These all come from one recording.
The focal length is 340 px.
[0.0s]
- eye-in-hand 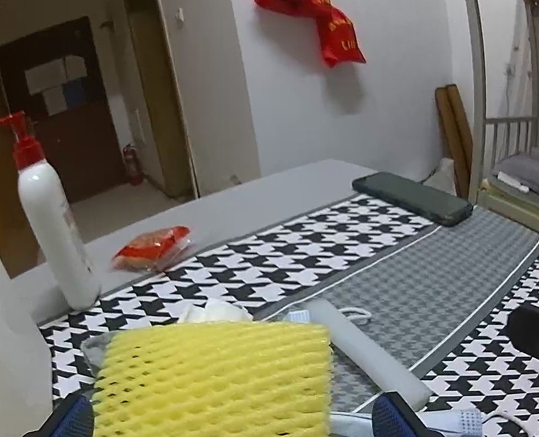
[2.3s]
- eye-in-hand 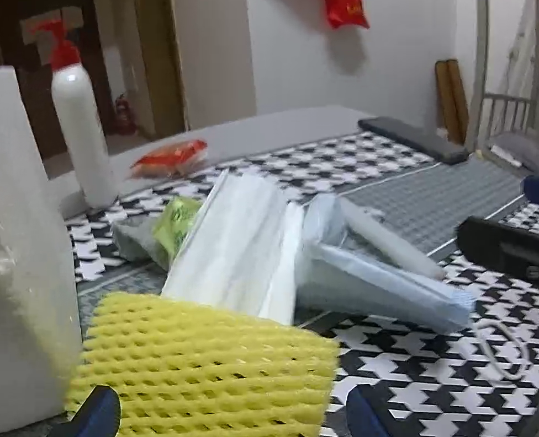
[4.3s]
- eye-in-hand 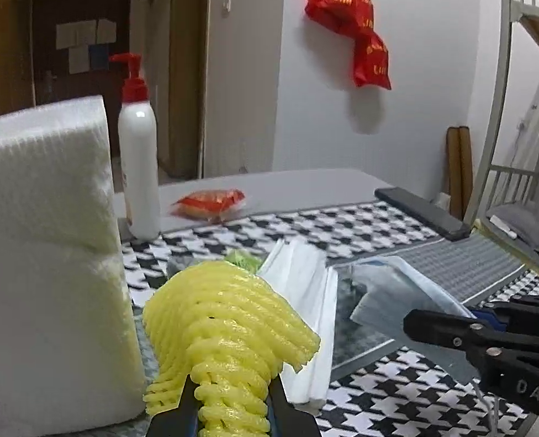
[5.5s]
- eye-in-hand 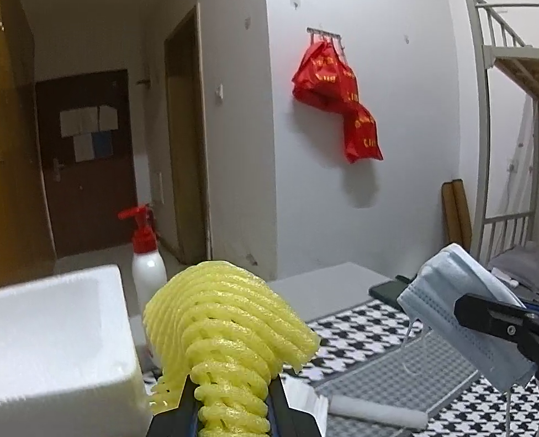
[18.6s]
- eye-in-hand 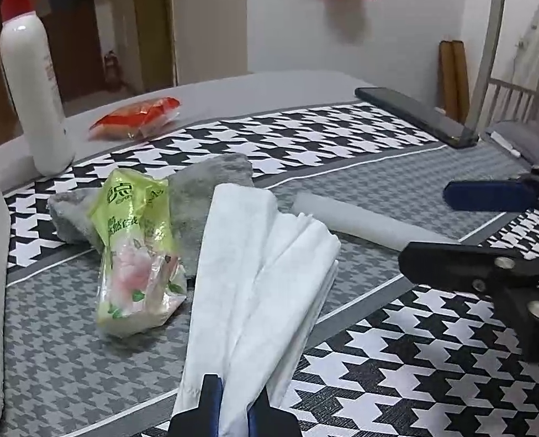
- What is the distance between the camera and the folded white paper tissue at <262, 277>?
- approx. 134 mm
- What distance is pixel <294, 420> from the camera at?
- approx. 85 mm
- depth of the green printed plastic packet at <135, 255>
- approx. 127 mm
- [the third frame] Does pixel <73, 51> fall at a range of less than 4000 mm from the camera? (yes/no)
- yes
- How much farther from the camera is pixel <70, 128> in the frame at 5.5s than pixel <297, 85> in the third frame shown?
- 1777 mm
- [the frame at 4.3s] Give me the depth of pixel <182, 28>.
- approx. 2377 mm
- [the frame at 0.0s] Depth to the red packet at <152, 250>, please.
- approx. 333 mm
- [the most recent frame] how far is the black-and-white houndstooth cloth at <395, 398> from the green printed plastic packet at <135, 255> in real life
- approx. 122 mm
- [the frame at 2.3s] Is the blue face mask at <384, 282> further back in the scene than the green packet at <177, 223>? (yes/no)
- no
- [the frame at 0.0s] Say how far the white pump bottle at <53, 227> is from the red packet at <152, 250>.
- approx. 109 mm
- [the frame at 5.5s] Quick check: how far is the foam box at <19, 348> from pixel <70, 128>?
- approx. 3679 mm
